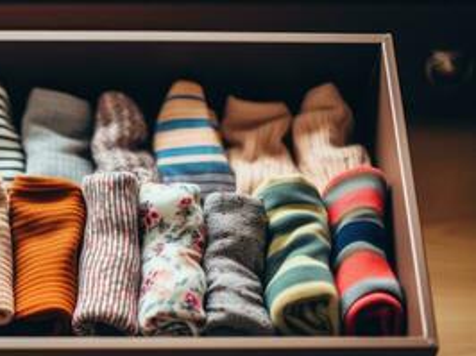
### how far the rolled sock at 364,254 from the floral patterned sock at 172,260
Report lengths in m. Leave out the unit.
0.15

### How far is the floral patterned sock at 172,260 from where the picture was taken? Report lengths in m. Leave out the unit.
1.56

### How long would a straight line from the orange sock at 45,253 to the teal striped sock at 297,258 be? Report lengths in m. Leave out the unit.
0.19

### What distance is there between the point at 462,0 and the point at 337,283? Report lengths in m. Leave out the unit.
0.36

